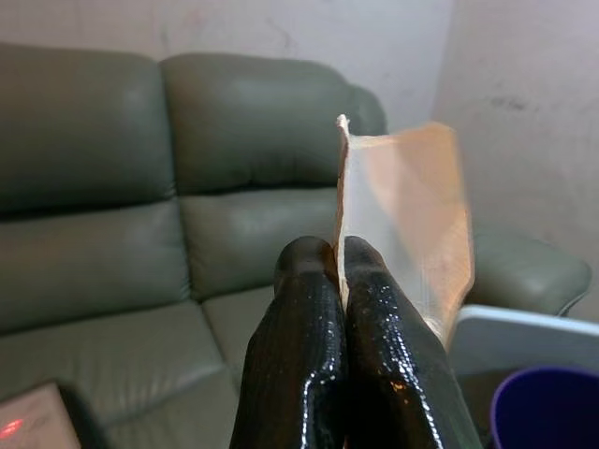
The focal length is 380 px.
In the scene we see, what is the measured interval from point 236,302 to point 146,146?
1.316 feet

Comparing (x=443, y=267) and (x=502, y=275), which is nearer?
(x=443, y=267)

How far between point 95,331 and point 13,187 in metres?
0.352

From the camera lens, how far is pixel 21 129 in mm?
779

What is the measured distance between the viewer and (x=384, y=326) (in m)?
0.060

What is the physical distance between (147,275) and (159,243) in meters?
0.074

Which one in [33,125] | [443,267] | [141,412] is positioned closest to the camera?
[443,267]

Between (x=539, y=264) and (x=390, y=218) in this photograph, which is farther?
(x=539, y=264)

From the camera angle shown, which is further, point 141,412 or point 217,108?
point 217,108

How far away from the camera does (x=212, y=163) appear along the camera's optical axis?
0.879 m

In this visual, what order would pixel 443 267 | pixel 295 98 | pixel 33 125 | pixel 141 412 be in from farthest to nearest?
pixel 295 98, pixel 33 125, pixel 141 412, pixel 443 267

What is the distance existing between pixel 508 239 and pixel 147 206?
86.7 cm

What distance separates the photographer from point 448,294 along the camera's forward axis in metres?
0.124

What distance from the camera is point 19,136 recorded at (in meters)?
0.779

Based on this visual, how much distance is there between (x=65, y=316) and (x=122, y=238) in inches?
7.88

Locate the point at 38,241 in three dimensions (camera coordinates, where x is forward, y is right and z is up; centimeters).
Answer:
(80.6, -56.5, -3.6)

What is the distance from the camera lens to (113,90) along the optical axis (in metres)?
0.811

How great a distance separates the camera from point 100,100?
0.802 metres

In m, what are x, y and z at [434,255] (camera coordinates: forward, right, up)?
(0.126, 0.044, -0.010)

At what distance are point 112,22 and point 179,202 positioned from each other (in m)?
0.495

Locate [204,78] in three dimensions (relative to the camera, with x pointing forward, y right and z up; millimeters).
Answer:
(860, -225, 335)

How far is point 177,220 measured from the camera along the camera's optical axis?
88.2 centimetres

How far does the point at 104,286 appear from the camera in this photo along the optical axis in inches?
31.70
